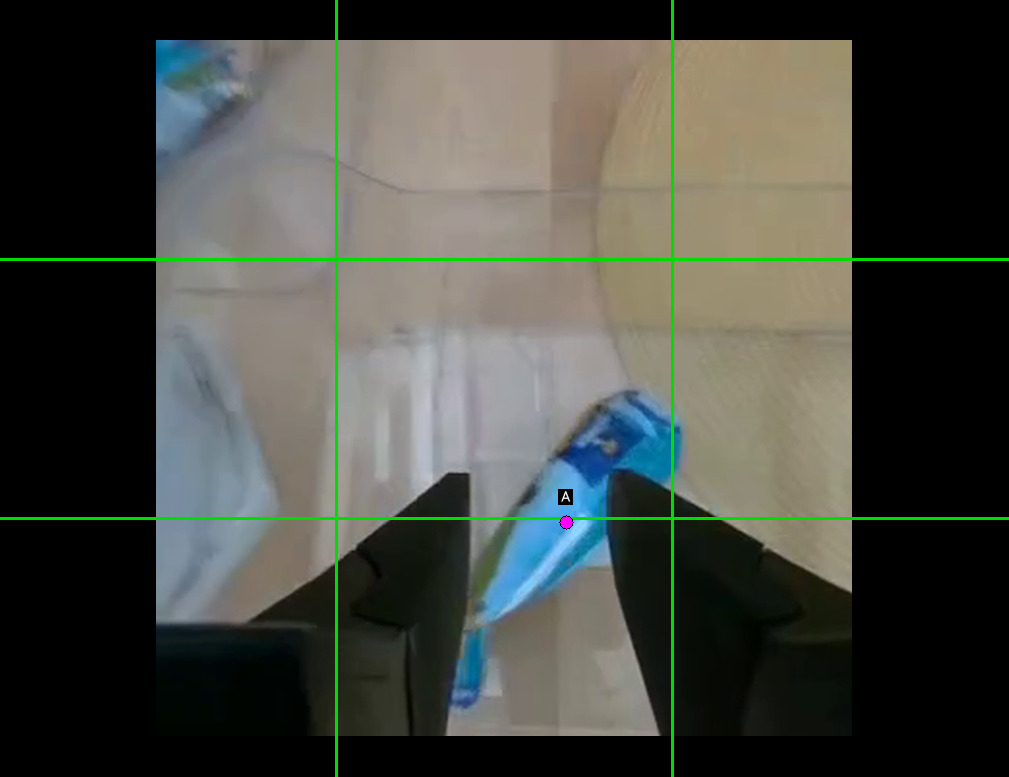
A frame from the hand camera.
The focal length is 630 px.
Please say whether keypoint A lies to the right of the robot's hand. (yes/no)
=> yes
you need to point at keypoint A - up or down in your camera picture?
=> Move the hand down.
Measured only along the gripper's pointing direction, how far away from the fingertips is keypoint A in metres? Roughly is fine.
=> Roughly 0.08 metres ahead of the tips.
